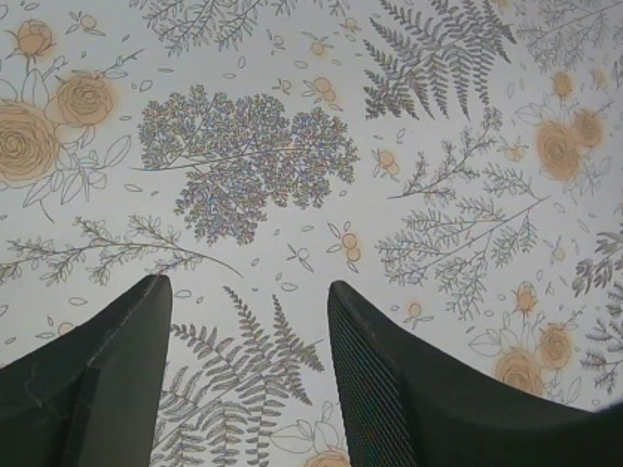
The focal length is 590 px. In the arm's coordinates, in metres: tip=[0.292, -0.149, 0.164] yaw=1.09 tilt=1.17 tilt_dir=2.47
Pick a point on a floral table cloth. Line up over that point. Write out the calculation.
Floral table cloth: pixel (434, 82)
Spot straight below the gripper: (126, 329)
Gap right in the image ≈ 0.194 m
Gap up in the image ≈ 0.168 m
Image right, in the arm's axes = (cos(yaw), sin(yaw)) = (cos(1.09), sin(1.09)) = (0.462, 0.887)
Image up, in the arm's axes = (-sin(yaw), cos(yaw)) = (-0.887, 0.462)
Move = gap right × image right + gap up × image up = 0.194 × (0.462, 0.887) + 0.168 × (-0.887, 0.462) = (-0.059, 0.250) m
New position = tip + move = (0.292, -0.149) + (-0.059, 0.250) = (0.233, 0.101) m
Length of the move = √((-0.059)² + 0.250²) = 0.257 m
Lined up before moving (within 0.02 m)? 0.257 ≥ 0.02, so no
